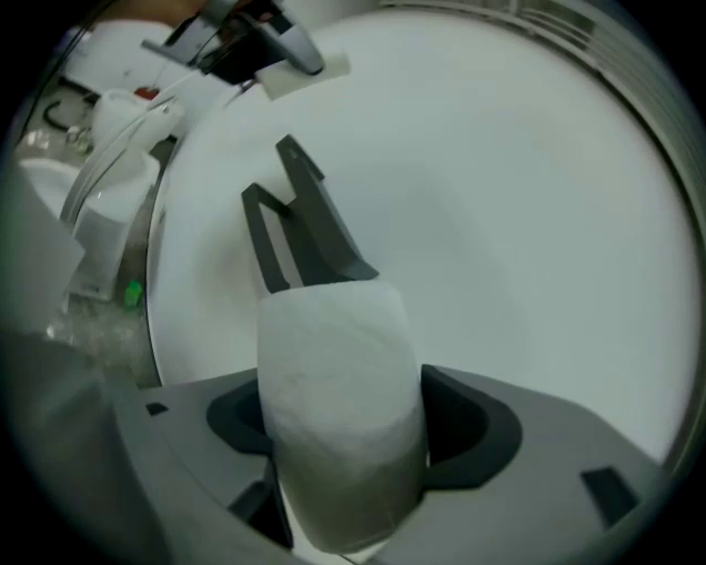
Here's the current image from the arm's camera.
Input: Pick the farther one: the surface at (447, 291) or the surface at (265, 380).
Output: I think the surface at (447, 291).
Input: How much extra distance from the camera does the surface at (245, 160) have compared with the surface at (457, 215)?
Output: Just about 11.2 cm.
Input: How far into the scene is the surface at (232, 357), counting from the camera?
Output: It's roughly 24.8 cm from the lens.
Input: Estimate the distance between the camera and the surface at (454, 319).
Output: 17.4 cm or so.
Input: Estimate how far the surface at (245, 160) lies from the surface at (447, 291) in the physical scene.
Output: They're about 47.5 cm apart.
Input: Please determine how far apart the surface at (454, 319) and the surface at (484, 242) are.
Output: Looks like 10.5 cm.
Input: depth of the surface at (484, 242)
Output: About 17.6 cm.
